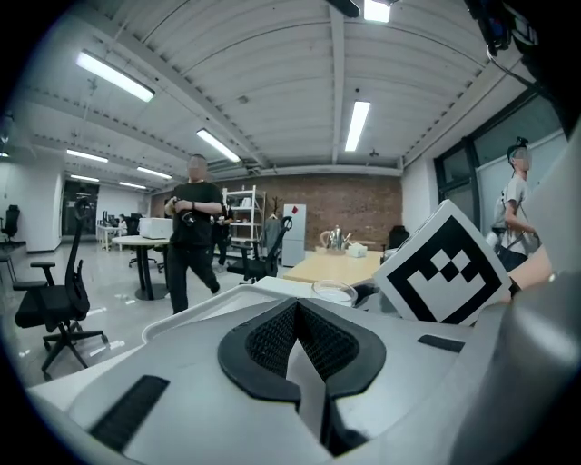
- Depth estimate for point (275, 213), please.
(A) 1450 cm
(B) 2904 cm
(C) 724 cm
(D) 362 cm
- D
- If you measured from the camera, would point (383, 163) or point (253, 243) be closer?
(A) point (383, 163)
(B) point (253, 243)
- B
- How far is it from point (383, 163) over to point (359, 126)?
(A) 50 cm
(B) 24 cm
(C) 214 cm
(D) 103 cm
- C
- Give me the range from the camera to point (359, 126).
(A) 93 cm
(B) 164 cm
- B
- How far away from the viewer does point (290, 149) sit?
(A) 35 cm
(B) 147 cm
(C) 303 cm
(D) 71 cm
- C
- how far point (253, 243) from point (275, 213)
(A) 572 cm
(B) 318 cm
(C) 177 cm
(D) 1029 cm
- C
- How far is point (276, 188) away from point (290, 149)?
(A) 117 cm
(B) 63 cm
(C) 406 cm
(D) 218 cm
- A
